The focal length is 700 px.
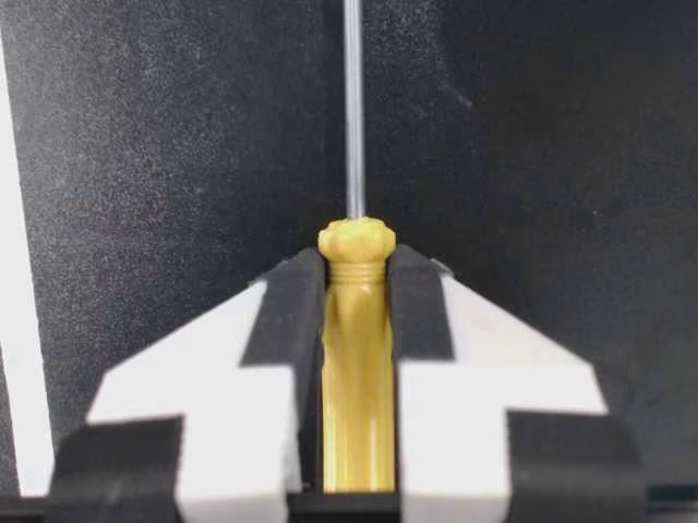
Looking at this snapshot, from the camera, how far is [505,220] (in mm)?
166

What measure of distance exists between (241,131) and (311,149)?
17 millimetres

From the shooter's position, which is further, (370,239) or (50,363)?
(50,363)

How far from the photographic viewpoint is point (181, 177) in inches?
6.34

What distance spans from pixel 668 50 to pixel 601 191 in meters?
0.036

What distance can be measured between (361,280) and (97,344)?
3.09 inches

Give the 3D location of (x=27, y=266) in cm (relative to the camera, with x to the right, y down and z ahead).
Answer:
(-7.4, -0.1, 16.2)

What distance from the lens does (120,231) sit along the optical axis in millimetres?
162

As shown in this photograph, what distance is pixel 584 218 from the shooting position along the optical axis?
167 mm

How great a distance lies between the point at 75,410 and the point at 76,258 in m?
0.037

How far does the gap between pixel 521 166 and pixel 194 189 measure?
0.253ft

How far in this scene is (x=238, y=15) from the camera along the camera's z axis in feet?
0.516

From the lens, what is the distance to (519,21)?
0.160 m

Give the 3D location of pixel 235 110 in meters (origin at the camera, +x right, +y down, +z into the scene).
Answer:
(-0.025, -0.037, 0.160)

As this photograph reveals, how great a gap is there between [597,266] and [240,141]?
0.090 m

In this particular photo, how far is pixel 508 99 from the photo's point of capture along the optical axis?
0.162m

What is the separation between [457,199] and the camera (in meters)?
0.165

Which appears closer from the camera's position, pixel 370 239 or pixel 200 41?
pixel 370 239

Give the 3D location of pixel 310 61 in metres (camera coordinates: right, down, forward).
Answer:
(-0.008, -0.048, 0.159)

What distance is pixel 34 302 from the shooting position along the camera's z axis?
6.41 inches

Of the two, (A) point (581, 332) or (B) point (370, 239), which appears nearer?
(B) point (370, 239)
